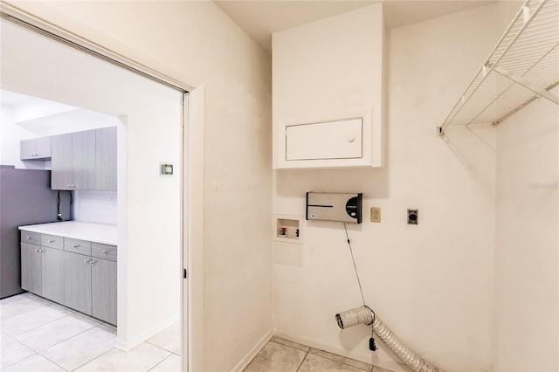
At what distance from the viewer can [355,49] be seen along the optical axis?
1.72m

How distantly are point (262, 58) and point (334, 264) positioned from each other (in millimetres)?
1890

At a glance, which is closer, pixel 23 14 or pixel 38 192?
pixel 23 14

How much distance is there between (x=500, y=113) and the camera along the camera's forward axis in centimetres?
150

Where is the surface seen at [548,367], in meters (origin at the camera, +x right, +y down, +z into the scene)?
(1.09, 0.74, 1.04)

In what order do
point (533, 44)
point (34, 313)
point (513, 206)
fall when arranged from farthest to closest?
1. point (34, 313)
2. point (513, 206)
3. point (533, 44)

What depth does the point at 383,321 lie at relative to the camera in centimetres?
198

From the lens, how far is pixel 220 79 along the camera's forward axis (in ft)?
5.71

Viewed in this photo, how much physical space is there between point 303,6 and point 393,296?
7.16 ft

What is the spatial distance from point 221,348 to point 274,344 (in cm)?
67

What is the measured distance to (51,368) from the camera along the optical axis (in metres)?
2.05

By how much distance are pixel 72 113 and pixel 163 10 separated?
120 inches

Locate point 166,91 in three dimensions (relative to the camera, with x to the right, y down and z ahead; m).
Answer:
(-0.97, -0.82, 2.20)

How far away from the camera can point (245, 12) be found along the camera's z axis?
177 centimetres

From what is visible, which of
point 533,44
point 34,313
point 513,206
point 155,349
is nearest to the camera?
point 533,44

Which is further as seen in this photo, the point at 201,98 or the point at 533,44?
the point at 201,98

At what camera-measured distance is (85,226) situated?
346cm

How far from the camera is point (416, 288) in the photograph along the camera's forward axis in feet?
6.23

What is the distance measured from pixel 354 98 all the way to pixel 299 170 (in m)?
0.78

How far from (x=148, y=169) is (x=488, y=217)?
112 inches

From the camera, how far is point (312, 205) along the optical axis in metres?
2.13

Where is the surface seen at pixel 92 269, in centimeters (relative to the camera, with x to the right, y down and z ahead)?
(-196, 87, 266)

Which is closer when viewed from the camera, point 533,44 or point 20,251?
point 533,44
